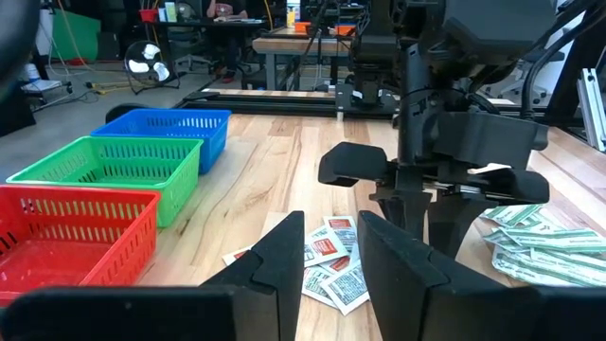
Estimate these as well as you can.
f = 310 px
The z-distance from the camera to the white packet at (346, 289) is two hundred forty-four millimetres.
For the jaws to point directly at the white packet at (346, 289), the camera frame direction is down.
The lateral correction needed for the white packet at (346, 289) is to the right.
